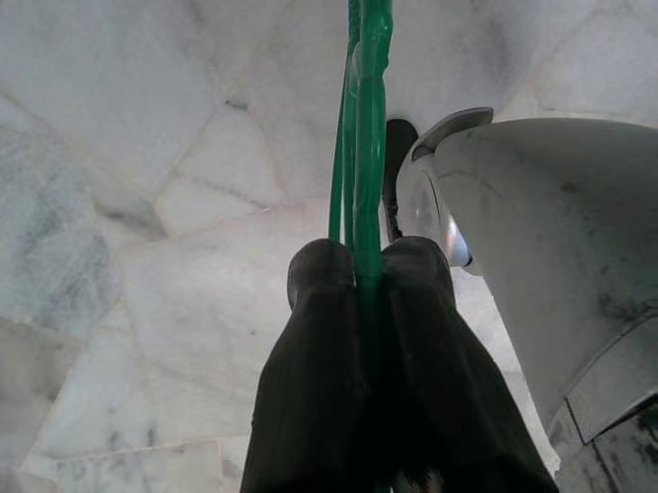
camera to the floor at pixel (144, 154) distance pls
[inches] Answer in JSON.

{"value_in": 23.6}

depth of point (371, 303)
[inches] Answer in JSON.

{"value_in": 2.9}

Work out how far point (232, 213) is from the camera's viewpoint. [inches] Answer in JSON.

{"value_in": 24.5}

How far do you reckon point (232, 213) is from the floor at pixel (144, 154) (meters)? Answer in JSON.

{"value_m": 0.153}

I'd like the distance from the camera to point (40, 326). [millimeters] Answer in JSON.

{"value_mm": 685}

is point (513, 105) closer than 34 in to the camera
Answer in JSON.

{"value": true}

